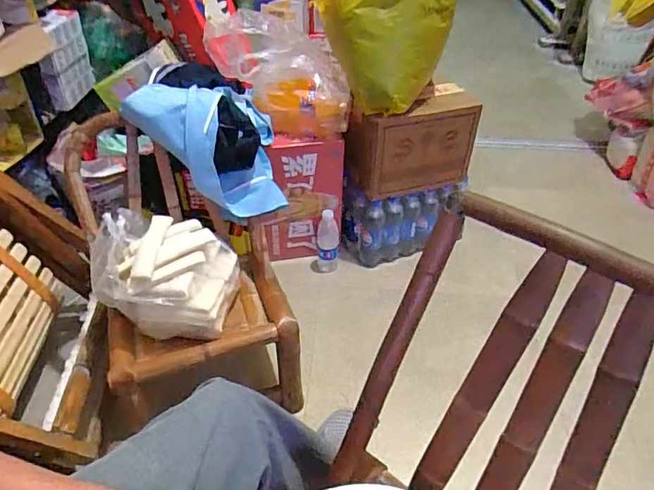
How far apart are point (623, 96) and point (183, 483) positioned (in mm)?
1955

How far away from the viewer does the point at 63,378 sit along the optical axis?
104.8cm

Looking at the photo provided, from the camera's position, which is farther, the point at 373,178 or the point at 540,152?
the point at 540,152

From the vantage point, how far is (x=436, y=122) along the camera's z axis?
123.2 cm

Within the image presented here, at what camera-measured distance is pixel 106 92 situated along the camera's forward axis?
1.335m

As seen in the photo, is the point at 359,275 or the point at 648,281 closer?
the point at 648,281

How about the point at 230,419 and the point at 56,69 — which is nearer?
the point at 230,419

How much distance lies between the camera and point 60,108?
1.373 meters

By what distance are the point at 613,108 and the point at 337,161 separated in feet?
3.954

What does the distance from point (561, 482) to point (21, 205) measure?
3.657 ft

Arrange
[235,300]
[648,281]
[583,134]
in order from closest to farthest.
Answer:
1. [648,281]
2. [235,300]
3. [583,134]

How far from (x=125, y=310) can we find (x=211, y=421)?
19.13 inches

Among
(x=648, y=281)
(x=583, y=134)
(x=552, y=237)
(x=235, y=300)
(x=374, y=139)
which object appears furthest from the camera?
(x=583, y=134)

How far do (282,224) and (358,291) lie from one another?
0.299 m

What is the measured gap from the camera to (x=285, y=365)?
1026mm

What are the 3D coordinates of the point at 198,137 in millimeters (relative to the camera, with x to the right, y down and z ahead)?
(-252, -211, 940)

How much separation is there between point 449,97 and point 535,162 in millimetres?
863

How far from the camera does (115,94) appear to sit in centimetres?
133.0

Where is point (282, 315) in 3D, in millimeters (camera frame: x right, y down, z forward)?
(-92, 145, 989)

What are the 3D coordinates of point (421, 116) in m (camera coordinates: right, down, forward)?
(0.242, -0.328, 1.221)

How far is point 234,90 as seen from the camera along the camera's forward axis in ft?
4.181

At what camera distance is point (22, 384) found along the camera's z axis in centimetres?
110.0

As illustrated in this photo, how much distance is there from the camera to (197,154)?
0.948 meters
